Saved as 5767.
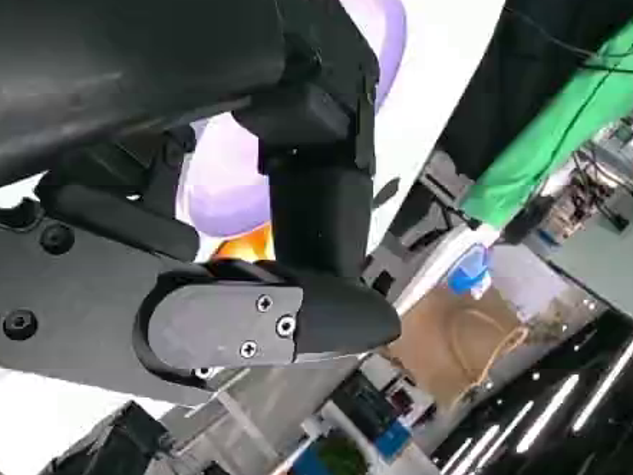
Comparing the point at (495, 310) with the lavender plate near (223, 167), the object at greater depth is the point at (495, 310).
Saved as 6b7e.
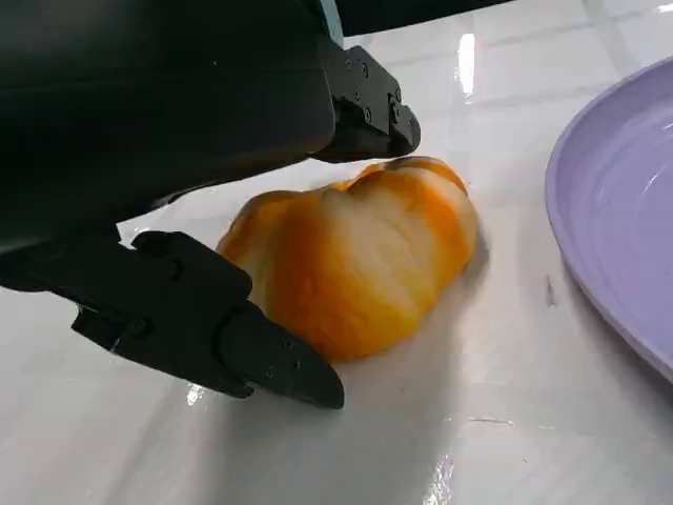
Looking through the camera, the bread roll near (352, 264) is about 12.4 cm away.
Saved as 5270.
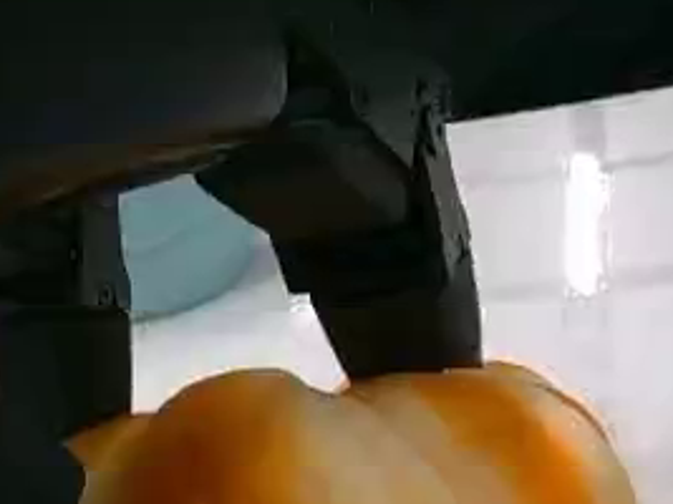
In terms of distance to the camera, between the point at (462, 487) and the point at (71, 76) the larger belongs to the point at (462, 487).
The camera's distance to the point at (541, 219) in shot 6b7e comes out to 17.0 cm.
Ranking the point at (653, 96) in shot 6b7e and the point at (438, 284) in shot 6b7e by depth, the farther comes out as the point at (653, 96) in shot 6b7e.
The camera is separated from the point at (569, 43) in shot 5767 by 73.2 cm.
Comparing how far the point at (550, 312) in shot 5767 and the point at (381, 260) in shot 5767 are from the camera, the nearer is the point at (381, 260) in shot 5767.
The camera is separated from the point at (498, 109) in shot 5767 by 85.6 cm.
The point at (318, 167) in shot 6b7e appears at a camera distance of 25.3 cm.
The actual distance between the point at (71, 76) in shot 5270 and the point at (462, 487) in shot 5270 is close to 8.3 cm.
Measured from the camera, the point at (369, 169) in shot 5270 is 12.3 cm away.
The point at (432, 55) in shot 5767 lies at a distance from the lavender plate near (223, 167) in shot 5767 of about 25.2 cm.
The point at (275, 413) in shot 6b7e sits 14.2 cm from the camera.
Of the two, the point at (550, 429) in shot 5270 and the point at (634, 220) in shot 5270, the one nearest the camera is the point at (550, 429) in shot 5270.
